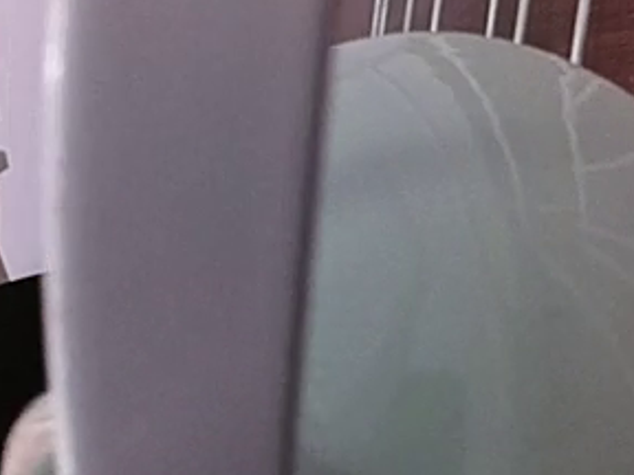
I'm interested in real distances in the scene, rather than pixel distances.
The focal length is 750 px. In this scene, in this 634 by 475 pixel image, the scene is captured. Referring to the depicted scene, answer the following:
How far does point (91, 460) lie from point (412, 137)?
48 millimetres

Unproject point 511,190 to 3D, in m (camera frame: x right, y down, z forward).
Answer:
(0.020, -0.005, 0.076)

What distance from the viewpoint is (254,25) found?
4.3 cm

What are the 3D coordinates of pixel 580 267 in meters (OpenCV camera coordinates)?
(0.027, 0.003, 0.073)

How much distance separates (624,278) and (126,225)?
52 mm

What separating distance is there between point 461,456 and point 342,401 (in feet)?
0.040

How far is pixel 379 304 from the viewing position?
70mm

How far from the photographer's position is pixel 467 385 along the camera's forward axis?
0.067 m

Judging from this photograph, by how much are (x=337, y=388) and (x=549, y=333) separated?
0.84 inches

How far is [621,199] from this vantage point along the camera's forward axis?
0.254 ft

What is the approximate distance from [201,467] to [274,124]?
23 mm

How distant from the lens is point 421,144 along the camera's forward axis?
0.078m

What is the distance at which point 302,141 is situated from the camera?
0.045 m

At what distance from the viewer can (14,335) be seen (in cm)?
17.0

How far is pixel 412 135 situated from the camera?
0.079 m

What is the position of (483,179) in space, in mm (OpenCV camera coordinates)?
(17, -6, 76)

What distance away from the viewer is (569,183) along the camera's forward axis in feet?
0.254
